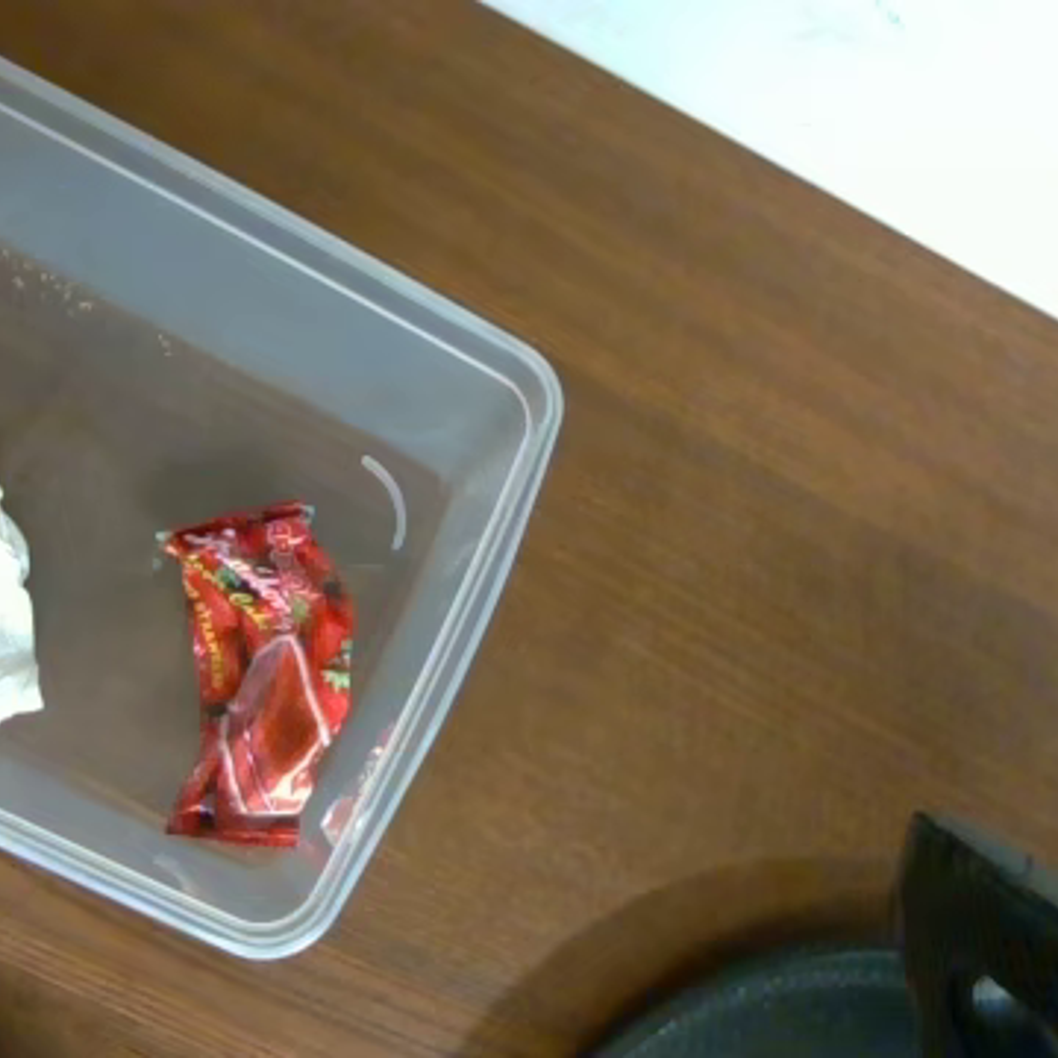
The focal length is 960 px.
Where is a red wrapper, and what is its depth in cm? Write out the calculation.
Pixel: (268, 603)
Edge pixels: (259, 513), (262, 845)
Size in pixels = sqrt((262 - 259)^2 + (845 - 513)^2) = 332 px
Real size ≈ 10.9 cm
Distance from the camera = focal length * real size / size in pixels = 960 * 10.9 / 332 = 31.5 cm
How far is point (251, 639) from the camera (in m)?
0.324
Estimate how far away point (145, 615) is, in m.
0.342
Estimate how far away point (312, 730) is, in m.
0.307
